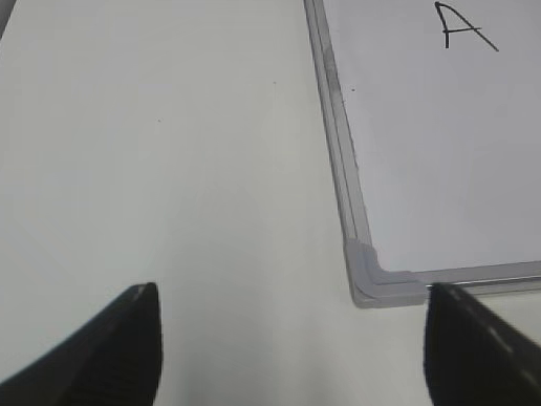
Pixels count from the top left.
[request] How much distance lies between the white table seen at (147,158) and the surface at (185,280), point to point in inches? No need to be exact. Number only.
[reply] 5
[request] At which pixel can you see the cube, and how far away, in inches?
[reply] not visible
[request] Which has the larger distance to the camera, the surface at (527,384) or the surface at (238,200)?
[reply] surface at (238,200)
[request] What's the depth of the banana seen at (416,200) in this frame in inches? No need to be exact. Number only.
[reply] can't see any banana
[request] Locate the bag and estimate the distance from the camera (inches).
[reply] not found
